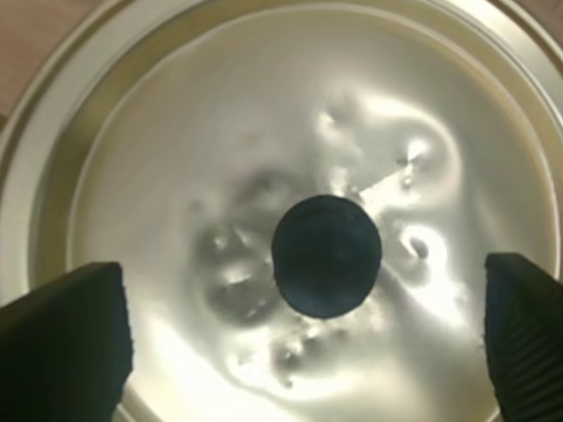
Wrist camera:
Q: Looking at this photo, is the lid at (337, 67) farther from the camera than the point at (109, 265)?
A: Yes
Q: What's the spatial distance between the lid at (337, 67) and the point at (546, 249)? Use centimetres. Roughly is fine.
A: Best guess: 8 centimetres.
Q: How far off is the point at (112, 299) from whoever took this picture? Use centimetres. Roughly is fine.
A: Looks like 12 centimetres.
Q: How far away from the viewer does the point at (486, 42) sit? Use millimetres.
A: Its depth is about 165 millimetres.
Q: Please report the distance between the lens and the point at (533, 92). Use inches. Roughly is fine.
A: Looks like 6 inches.
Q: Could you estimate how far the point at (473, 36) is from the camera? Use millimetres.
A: Looks like 166 millimetres.
